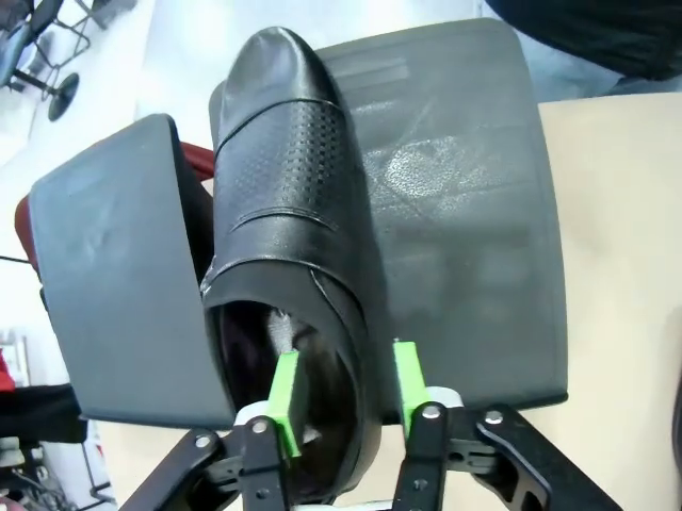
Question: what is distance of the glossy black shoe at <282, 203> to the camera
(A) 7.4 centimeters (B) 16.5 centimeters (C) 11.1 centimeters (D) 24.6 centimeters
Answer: B

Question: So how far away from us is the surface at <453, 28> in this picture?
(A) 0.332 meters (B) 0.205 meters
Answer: B

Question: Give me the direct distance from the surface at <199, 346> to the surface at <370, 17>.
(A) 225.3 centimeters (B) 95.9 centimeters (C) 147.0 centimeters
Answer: C

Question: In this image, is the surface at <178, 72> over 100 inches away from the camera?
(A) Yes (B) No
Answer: B

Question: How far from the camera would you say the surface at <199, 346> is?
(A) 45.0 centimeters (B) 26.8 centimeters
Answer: B

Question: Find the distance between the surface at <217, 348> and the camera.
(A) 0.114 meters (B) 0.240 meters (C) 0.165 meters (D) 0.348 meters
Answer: C

